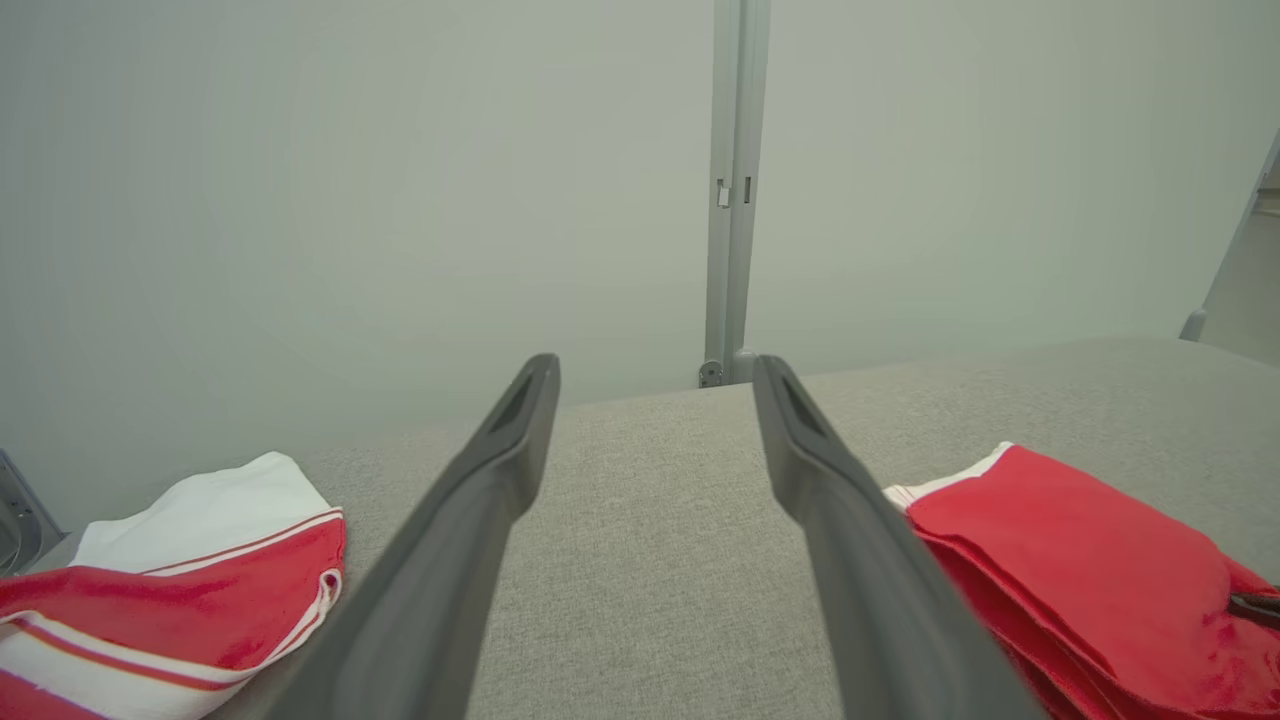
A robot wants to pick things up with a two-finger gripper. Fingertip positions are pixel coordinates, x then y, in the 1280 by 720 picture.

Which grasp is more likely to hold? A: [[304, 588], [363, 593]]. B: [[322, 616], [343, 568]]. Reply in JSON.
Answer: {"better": "A", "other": "slips"}

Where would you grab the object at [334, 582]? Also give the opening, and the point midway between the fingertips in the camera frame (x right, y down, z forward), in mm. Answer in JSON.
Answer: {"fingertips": [[294, 598], [358, 597]], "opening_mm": 31, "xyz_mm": [-145, 117, 219]}

